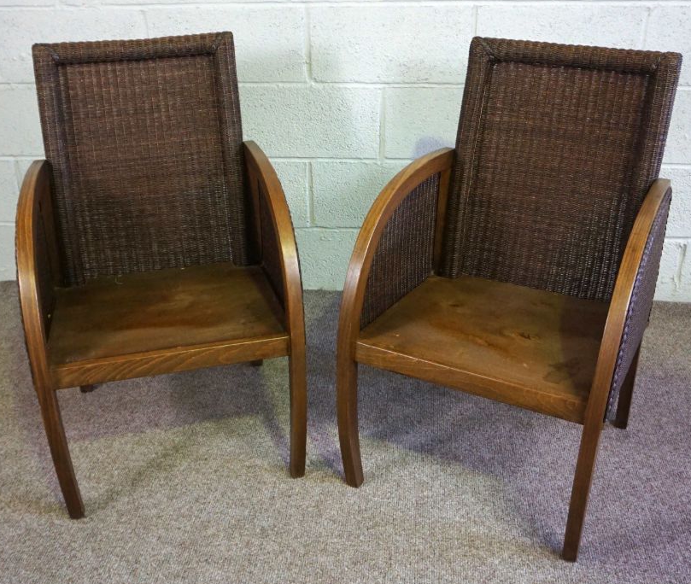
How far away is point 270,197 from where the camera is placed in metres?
1.37

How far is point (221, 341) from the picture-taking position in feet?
4.36

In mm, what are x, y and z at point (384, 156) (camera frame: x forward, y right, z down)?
(2107, 114, -392)

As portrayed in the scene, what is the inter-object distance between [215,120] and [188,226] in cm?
24

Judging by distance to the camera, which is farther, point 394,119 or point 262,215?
point 394,119

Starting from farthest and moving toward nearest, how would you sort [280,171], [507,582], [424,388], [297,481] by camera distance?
[280,171]
[424,388]
[297,481]
[507,582]

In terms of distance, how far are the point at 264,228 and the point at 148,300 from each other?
0.28 m

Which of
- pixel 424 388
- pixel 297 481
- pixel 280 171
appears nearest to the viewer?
pixel 297 481

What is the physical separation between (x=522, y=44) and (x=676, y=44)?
27.0 inches

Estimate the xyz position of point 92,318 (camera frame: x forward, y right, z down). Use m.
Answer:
(1.42, -0.50, 0.05)

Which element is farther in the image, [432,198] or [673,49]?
[673,49]

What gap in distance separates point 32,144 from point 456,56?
1.26 metres

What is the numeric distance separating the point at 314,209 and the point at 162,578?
4.00ft

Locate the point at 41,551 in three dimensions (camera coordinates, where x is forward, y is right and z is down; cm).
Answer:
(133, -56, 47)

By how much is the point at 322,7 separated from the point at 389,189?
856 millimetres

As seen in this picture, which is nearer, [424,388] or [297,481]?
[297,481]

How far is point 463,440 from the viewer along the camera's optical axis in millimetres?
1622

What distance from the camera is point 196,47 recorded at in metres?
1.55

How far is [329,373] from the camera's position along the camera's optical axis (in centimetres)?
188

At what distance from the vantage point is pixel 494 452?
1.58 metres

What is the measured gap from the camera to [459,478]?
1504mm

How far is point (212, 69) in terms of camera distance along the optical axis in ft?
5.19

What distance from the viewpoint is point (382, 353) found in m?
1.32
